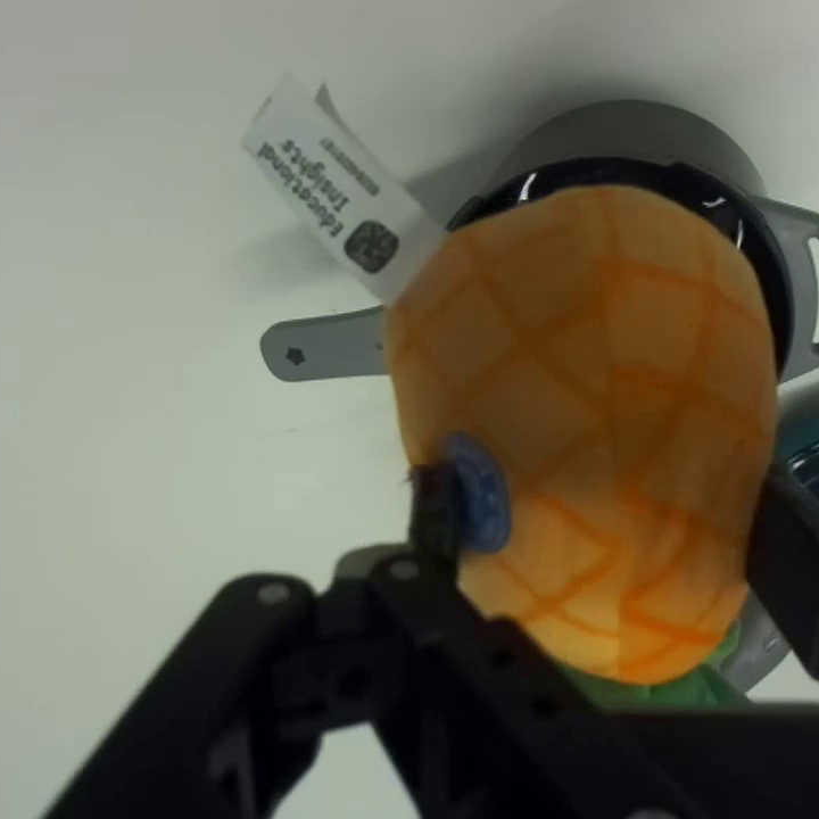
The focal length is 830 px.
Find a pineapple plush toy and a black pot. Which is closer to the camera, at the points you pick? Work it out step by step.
Pineapple plush toy: at (592, 422), depth ≈ 14.8 cm
Black pot: at (639, 134), depth ≈ 25.6 cm
Comparison: 14.8 < 25.6
Closer: pineapple plush toy
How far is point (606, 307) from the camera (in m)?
0.152
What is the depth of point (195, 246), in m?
0.374
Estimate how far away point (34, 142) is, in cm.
36.0
